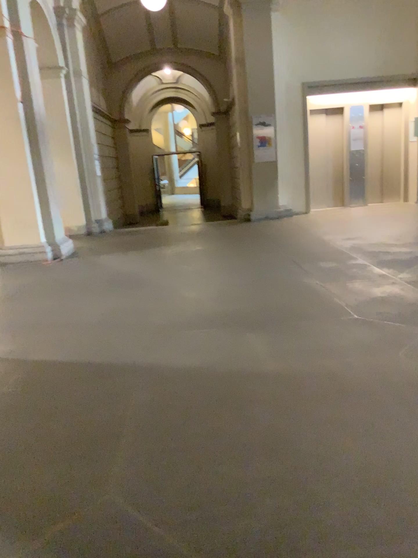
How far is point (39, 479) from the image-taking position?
1.92 m

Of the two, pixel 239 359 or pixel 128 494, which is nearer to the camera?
pixel 128 494

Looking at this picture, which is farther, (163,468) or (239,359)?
(239,359)

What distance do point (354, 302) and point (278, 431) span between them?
1985 millimetres

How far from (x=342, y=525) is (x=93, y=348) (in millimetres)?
2184

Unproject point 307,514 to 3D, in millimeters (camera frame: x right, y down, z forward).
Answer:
(347, 846, 1619)

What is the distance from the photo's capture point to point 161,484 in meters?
1.83

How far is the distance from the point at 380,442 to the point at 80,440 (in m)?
1.36

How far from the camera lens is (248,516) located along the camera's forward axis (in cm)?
163

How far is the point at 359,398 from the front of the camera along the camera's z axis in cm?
233

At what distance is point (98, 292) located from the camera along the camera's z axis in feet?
15.6

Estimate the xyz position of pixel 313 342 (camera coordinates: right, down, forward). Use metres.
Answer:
(0.71, 0.47, 3.11)

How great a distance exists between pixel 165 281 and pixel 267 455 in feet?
10.4

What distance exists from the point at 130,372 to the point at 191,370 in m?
0.38

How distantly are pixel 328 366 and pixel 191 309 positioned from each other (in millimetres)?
1544

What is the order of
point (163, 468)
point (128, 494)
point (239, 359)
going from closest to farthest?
point (128, 494) → point (163, 468) → point (239, 359)

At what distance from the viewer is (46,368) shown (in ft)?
9.96

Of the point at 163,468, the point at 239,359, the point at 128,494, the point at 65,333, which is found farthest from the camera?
the point at 65,333

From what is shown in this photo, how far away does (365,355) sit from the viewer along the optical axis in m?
2.84

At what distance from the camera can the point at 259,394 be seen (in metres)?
2.48

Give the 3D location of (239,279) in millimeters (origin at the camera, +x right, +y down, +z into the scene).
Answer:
(328, 64, 4820)

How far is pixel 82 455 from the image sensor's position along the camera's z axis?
6.74 feet
